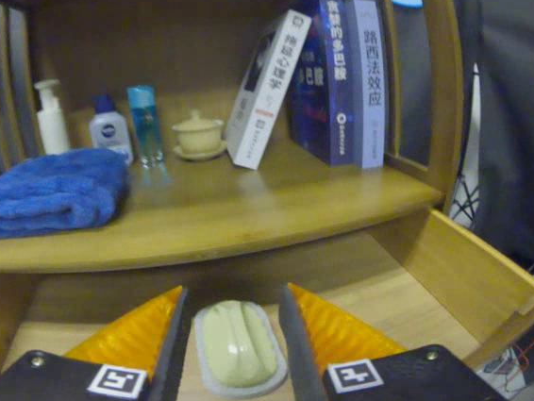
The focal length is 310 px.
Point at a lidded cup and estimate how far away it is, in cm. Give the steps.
Position in the image: (198, 133)
Endpoints: (176, 136), (222, 134)
Size in the image = √((222 − 176)² + (136 − 134)²) = 46 px
Physical size ≈ 6.9 cm
Distance = focal length × physical size / size in the image = 310 × 6.9 / 46 = 46.5 cm
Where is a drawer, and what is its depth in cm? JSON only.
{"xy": [454, 274], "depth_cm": 23.9}
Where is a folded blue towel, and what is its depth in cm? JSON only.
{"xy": [48, 193], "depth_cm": 26.4}
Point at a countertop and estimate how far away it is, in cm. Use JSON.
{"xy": [227, 217], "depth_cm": 29.1}
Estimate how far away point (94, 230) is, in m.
0.281
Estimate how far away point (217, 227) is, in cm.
27.4
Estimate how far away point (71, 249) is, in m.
0.249
